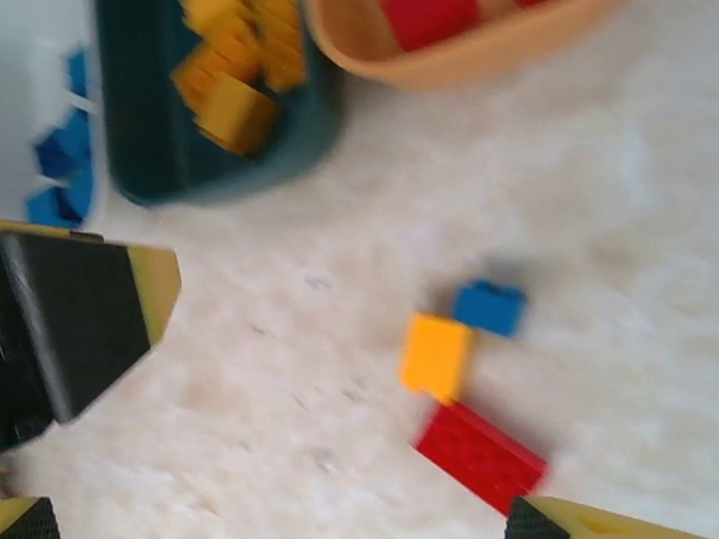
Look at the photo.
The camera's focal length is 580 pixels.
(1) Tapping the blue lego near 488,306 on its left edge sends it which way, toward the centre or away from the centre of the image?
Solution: away from the centre
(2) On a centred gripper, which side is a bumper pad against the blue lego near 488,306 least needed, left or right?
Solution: left
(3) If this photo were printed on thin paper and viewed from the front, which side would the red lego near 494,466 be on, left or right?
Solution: right
